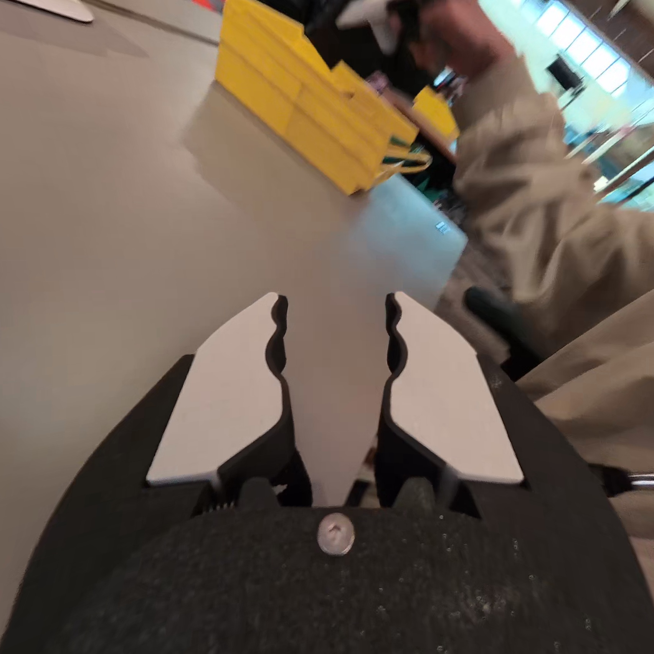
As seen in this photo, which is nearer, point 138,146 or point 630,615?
point 630,615

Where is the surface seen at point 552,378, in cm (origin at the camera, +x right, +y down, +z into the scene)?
(25.7, 5.8, 34.0)

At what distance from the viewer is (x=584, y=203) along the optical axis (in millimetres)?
368

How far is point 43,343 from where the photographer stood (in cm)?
15.9

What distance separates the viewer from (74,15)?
1.138 ft

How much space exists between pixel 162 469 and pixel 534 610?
0.215 ft

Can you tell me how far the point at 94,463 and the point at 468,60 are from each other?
0.535 m

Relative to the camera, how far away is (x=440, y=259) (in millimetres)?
526

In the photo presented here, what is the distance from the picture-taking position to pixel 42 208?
0.199 m

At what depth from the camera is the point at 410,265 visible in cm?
44.2

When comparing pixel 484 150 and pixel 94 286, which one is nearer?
pixel 94 286

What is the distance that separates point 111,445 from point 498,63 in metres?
0.527

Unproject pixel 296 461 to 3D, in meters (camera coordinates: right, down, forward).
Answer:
(-0.017, 0.080, 0.188)

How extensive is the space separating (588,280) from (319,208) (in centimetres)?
34.1

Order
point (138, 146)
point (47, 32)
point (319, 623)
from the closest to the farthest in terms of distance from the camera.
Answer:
point (319, 623) < point (138, 146) < point (47, 32)

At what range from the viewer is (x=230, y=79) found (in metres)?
0.448

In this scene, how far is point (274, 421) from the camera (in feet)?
0.237
